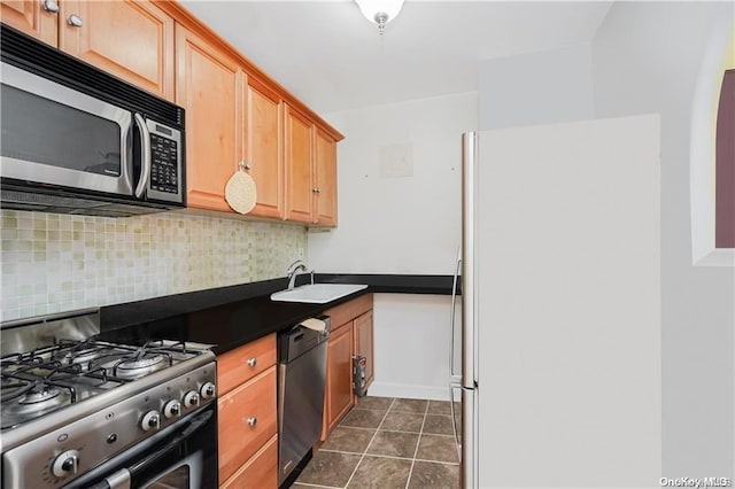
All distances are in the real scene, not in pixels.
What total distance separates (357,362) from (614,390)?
178 centimetres

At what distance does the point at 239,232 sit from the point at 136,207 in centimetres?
98

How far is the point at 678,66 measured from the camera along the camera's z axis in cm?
128

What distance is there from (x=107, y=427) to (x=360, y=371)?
1901 mm

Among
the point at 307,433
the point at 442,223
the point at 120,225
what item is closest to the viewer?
the point at 120,225

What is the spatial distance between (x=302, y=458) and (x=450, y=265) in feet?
5.44

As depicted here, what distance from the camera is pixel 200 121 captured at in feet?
5.24

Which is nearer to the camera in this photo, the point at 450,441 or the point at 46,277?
the point at 46,277

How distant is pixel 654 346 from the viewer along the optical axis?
3.37ft

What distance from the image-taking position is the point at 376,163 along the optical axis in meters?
3.04

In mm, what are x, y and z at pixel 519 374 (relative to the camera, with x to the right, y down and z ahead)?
(454, 389, 1106)

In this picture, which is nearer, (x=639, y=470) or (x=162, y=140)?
(x=639, y=470)

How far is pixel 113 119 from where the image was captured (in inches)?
46.1

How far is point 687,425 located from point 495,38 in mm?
1968

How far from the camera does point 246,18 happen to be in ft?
6.17

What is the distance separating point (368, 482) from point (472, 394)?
1044 millimetres

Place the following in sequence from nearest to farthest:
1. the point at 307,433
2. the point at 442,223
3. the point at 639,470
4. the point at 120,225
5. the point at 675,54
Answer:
the point at 639,470 < the point at 675,54 < the point at 120,225 < the point at 307,433 < the point at 442,223

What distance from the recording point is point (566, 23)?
6.44 ft

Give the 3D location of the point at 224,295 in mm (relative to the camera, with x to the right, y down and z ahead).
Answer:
(-830, 297, 2154)

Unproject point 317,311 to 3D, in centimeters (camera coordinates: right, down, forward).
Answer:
(-26, 35, 191)

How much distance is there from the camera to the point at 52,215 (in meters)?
1.33

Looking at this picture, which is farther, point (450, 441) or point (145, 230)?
point (450, 441)

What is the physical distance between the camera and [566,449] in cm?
107
